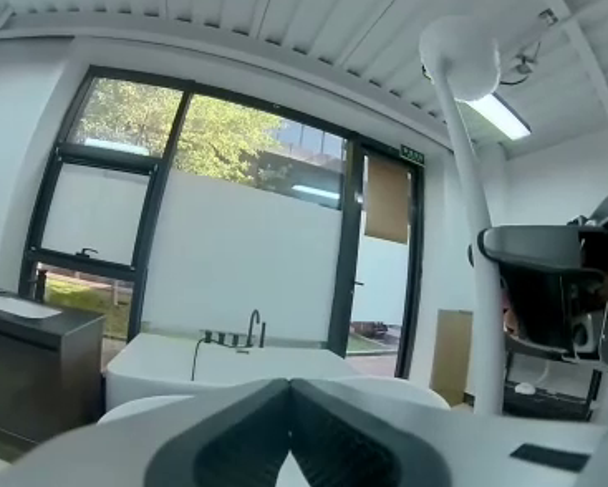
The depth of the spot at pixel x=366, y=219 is 3.45 meters.
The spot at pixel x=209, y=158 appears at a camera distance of 2.74 meters.
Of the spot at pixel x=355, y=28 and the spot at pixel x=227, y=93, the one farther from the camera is the spot at pixel x=227, y=93.
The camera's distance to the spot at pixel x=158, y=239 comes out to 2.44 meters.
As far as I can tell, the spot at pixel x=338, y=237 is 3.27 meters from the camera.
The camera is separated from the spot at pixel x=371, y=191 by 3.55 meters.
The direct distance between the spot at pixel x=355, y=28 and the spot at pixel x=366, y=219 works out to 2.35 meters.
